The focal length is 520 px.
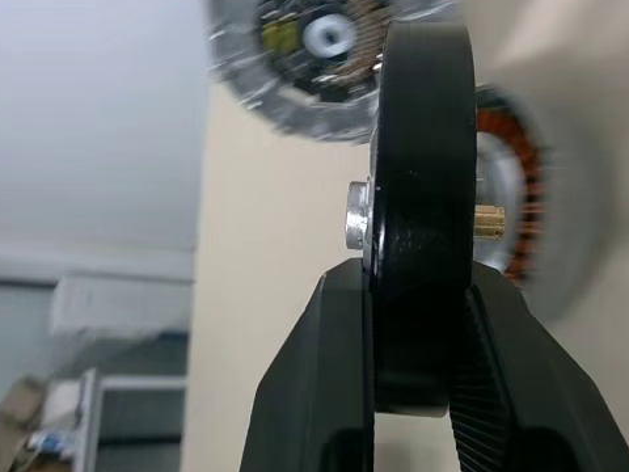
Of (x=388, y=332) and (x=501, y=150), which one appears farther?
(x=501, y=150)

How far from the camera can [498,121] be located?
0.175m

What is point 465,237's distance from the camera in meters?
0.074

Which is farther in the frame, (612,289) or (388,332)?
(612,289)

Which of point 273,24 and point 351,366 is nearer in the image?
point 351,366

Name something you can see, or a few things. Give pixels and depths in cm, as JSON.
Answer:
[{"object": "housing", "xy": [544, 214], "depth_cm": 15.1}, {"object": "rotor", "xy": [426, 193], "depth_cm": 7.4}]

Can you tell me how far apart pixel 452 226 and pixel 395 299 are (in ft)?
0.044

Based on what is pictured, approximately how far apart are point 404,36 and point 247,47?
125 mm

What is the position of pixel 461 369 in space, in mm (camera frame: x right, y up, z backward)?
(21, -19, -74)

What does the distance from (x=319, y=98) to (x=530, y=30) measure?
3.46 inches

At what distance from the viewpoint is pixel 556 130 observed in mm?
156

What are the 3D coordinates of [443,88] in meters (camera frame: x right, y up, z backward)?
(0.020, 0.023, -0.080)

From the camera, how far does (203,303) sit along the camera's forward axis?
24.48 inches

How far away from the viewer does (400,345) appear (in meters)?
0.077

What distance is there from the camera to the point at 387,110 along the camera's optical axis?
0.079 m

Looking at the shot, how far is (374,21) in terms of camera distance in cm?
18.6

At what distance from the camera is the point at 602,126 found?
0.534 ft
